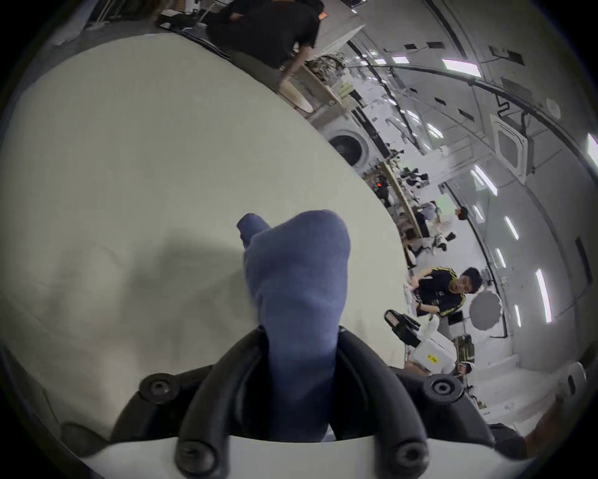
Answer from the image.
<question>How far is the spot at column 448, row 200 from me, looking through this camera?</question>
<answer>418.9cm.</answer>
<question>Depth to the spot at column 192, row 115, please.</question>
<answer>24.6cm.</answer>
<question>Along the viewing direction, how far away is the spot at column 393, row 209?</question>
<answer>461.5cm.</answer>
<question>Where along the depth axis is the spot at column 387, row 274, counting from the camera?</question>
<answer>77.5cm.</answer>
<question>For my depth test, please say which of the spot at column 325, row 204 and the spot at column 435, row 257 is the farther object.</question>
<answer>The spot at column 435, row 257.</answer>
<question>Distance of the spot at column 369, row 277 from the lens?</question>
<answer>58.9cm.</answer>
